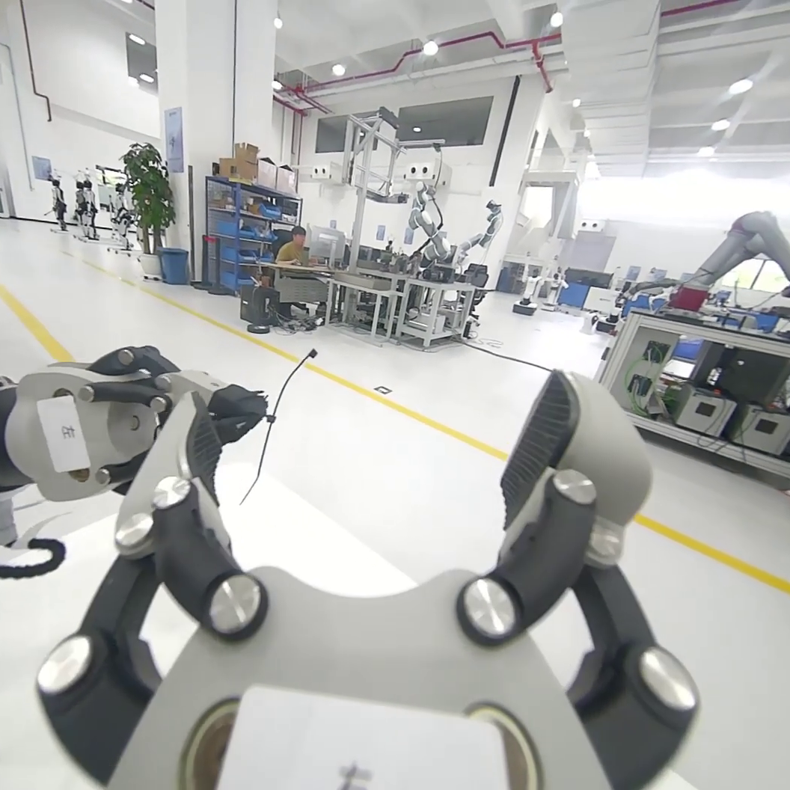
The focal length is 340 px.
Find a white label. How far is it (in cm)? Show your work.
Pixel: (58, 415)
Edge pixels: (54, 398), (72, 470)
Apparent size = √((72 − 54)² + (470 − 398)²) = 74 px
Actual size ≈ 3.9 cm
Depth = focal length × actual size ÷ apparent size = 340 × 3.9 ÷ 74 = 17.9 cm
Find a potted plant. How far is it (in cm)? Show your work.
Pixel: (148, 185)
Edge pixels: (135, 212), (173, 205)
Apparent size = √((173 − 135)² + (212 − 205)²) = 39 px
Actual size ≈ 53.9 cm
Depth = focal length × actual size ÷ apparent size = 340 × 53.9 ÷ 39 = 469.9 cm
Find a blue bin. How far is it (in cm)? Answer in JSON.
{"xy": [175, 272], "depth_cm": 498.3}
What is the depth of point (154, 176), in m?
4.676
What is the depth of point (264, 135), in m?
4.905
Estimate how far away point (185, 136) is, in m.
4.321
